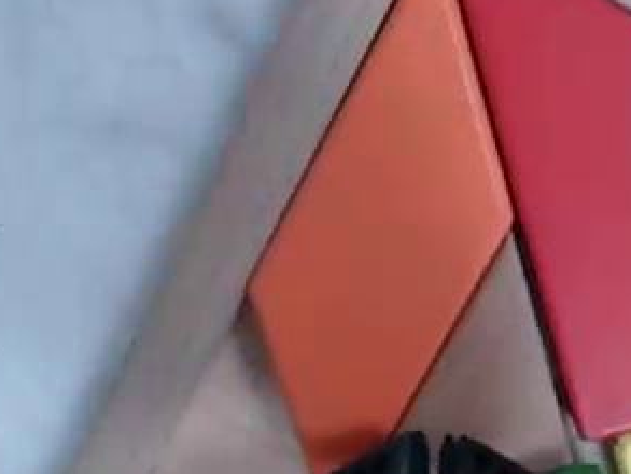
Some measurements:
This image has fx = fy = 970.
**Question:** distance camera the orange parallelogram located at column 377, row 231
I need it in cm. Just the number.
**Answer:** 12

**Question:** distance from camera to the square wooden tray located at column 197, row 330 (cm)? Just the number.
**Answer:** 13

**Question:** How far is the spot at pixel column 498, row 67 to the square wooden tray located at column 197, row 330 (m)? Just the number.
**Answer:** 0.05

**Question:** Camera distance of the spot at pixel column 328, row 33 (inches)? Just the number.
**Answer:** 5

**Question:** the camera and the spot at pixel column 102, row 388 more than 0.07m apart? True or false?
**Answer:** True.

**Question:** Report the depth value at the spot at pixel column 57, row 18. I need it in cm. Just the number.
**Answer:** 12

